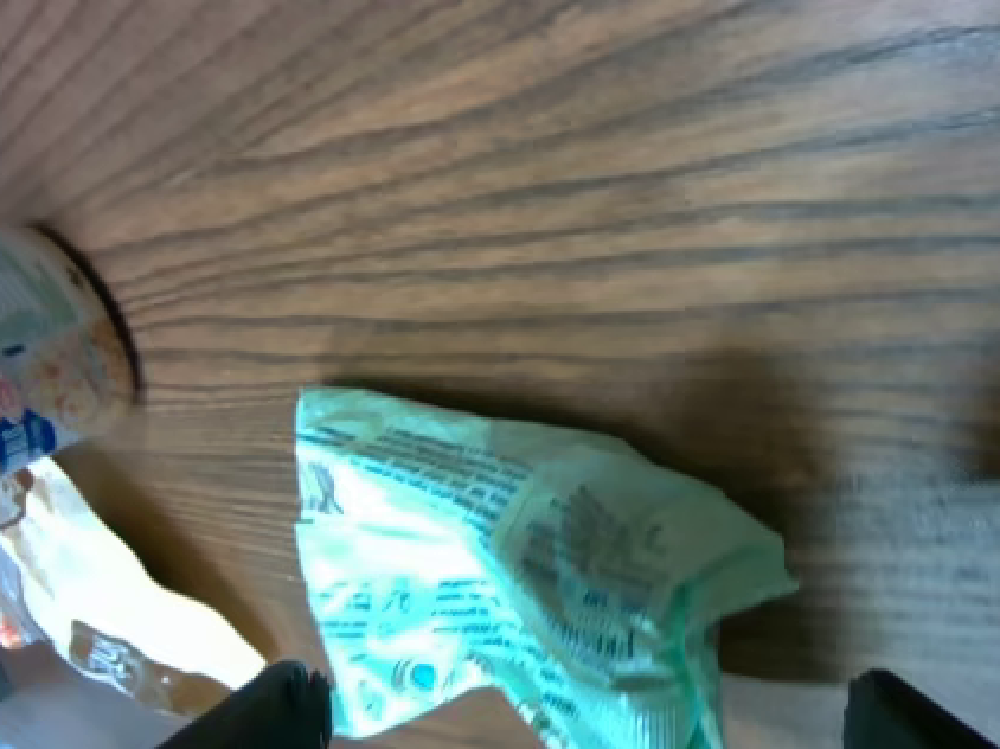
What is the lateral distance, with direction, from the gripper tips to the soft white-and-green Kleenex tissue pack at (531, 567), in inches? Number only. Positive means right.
-0.4
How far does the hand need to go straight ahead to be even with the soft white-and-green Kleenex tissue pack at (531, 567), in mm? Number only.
24
